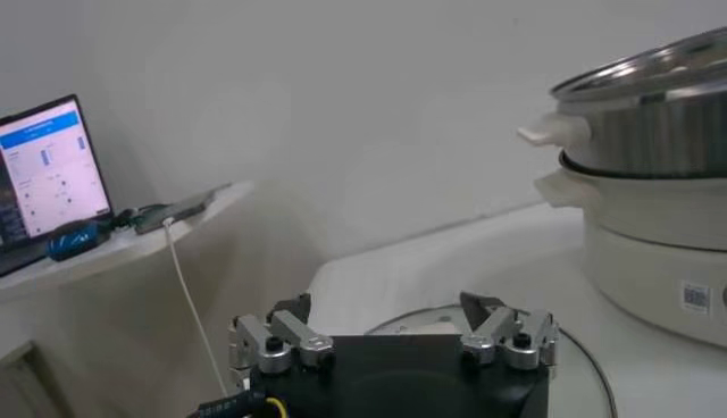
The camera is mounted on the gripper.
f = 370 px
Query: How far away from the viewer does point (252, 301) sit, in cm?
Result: 85.2 cm
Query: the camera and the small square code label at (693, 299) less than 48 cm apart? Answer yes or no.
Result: yes
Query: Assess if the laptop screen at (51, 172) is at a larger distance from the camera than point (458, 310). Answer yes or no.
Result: yes
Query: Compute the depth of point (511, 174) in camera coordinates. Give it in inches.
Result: 27.3 in
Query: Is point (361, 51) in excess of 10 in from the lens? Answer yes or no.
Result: yes
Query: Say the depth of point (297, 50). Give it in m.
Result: 0.682 m
